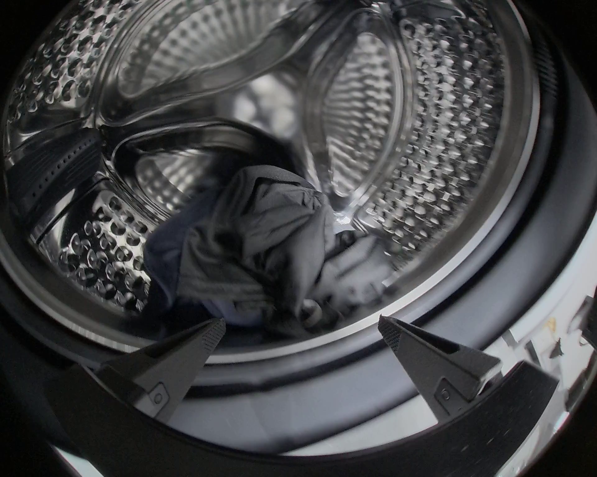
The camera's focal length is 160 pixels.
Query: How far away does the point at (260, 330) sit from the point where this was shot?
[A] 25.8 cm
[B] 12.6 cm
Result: [B] 12.6 cm
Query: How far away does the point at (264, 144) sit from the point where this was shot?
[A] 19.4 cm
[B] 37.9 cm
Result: [A] 19.4 cm
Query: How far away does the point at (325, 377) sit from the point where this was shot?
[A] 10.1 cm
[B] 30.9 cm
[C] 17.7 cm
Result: [A] 10.1 cm
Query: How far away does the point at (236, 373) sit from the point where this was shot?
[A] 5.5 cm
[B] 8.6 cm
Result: [B] 8.6 cm
